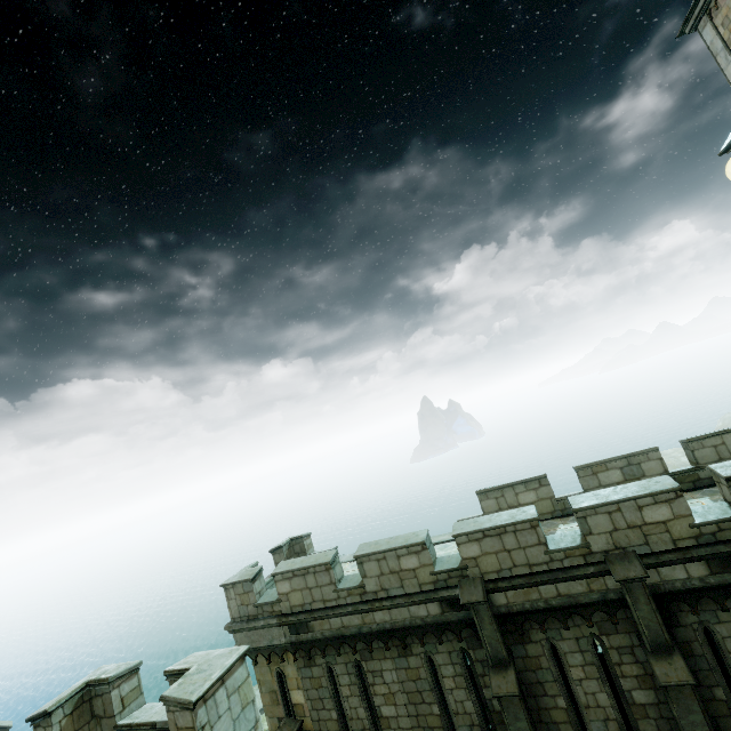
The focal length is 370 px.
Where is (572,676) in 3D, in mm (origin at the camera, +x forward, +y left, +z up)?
(8734, -4954, -7438)

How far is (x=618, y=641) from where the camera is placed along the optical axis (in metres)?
8.45

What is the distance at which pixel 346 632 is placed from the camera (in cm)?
1056

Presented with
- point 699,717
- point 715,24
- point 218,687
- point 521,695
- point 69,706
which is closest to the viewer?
point 218,687

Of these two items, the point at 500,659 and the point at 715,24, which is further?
the point at 715,24

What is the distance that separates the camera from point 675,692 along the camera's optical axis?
7.59 m

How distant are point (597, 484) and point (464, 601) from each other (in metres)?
5.80

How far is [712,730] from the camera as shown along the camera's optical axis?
24.0 feet

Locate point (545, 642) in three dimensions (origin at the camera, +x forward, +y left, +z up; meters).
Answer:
(8.97, -4.41, -6.80)

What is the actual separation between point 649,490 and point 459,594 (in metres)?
5.09

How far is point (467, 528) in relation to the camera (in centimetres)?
966

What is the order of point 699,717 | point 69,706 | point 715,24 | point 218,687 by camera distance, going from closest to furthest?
point 218,687 → point 69,706 → point 699,717 → point 715,24

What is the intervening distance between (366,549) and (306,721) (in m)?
5.82

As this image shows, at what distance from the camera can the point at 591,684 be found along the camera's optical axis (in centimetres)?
860

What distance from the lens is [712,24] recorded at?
15.4m

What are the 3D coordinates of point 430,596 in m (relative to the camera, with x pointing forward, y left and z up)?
(9.66, -1.70, -6.11)

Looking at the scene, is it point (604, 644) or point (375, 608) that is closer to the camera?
point (604, 644)

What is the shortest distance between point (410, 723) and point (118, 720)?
292 inches

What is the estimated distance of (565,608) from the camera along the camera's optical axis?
881 centimetres

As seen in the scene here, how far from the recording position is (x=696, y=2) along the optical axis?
15375 mm

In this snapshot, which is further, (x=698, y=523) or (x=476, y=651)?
(x=476, y=651)

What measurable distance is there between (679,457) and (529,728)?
283ft

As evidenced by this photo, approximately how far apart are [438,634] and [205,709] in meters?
6.48
